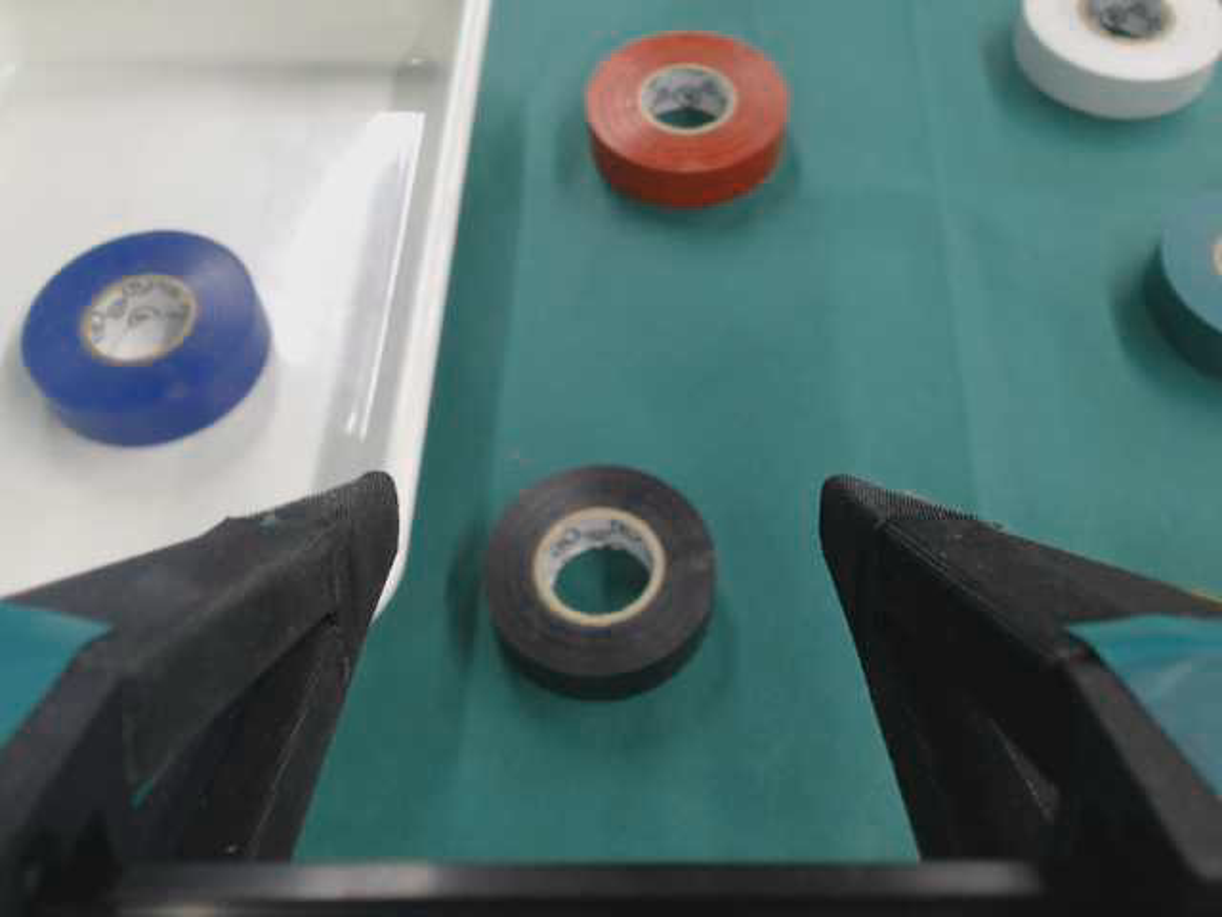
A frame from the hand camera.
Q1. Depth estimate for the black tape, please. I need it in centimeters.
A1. 33.1 centimetres

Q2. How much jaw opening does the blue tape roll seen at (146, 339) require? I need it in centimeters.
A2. 7.3 centimetres

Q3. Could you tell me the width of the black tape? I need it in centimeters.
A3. 6.4 centimetres

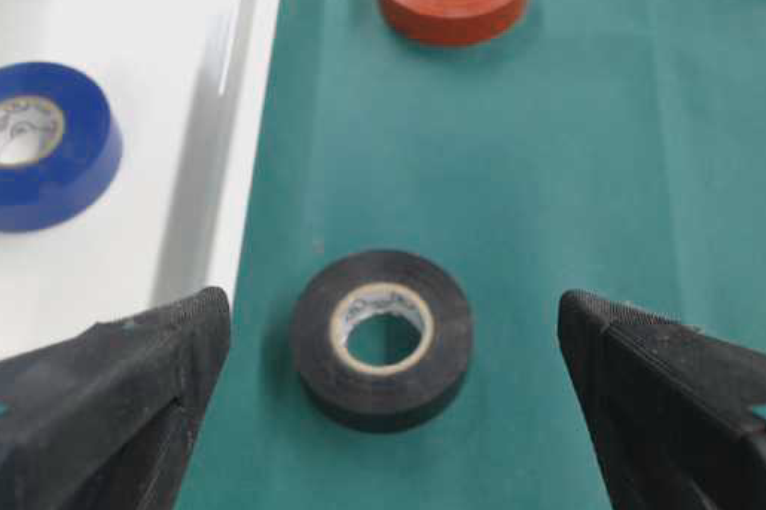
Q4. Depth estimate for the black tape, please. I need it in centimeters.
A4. 32.4 centimetres

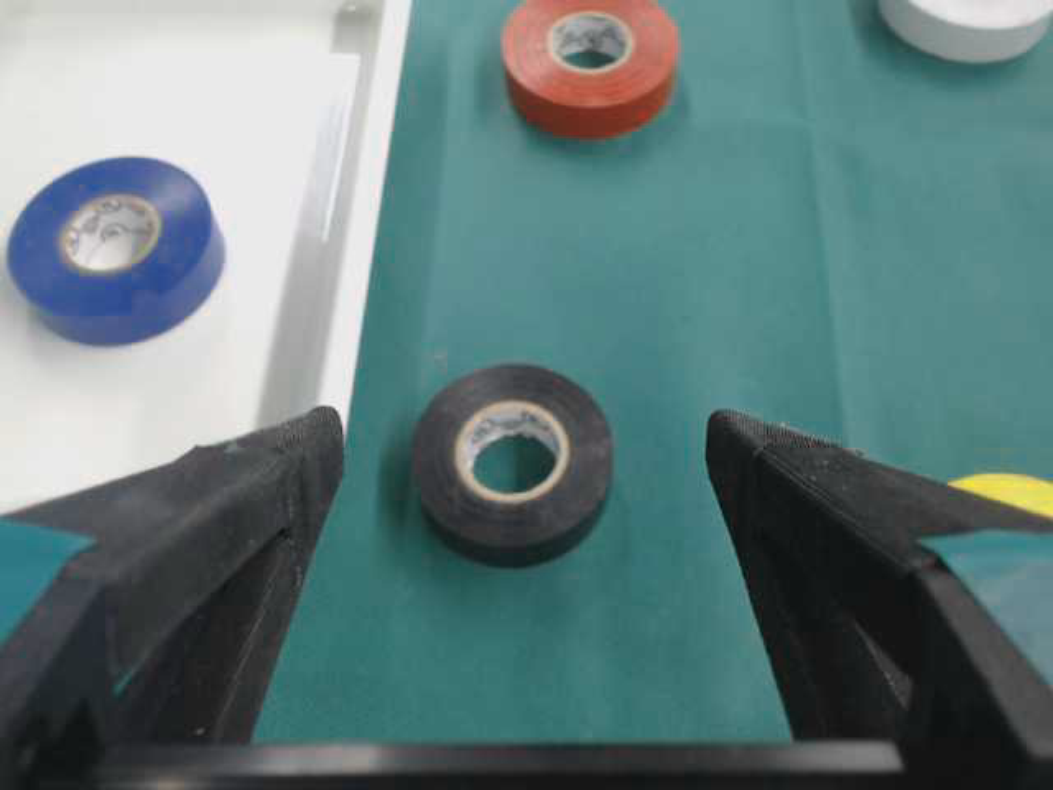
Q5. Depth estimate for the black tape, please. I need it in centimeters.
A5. 32.5 centimetres

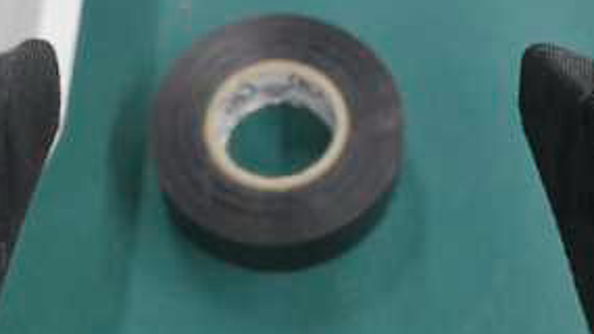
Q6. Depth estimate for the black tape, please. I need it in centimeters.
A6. 32.5 centimetres

